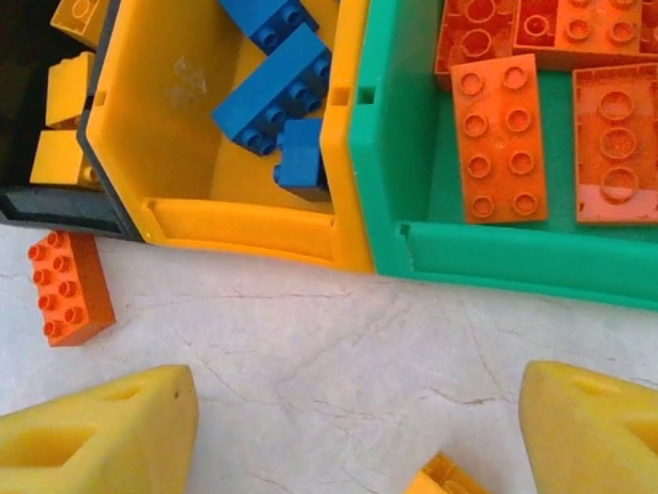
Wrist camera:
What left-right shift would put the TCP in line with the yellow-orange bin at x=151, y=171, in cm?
9.4 centimeters to the left
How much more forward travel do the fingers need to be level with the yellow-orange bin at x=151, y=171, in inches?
6.1 inches
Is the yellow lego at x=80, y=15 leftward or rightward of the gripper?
left
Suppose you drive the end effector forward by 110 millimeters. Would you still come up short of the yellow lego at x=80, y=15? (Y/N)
Y
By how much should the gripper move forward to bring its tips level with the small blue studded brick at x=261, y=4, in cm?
20.8 centimeters
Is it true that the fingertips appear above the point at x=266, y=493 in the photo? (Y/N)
Y
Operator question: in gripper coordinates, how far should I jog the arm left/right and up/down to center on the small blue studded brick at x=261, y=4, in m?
0.046 meters to the left / 0.042 meters up
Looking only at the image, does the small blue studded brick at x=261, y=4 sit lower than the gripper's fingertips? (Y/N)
N
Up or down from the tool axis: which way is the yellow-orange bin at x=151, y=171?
down
